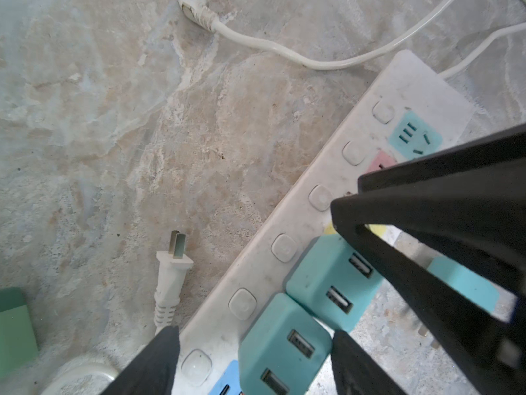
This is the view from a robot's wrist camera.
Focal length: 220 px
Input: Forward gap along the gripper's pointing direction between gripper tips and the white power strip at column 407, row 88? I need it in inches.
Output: about 5.2in
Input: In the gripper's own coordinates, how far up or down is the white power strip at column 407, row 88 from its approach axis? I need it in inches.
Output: up by 3.4in
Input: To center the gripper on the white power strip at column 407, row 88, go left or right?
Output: right
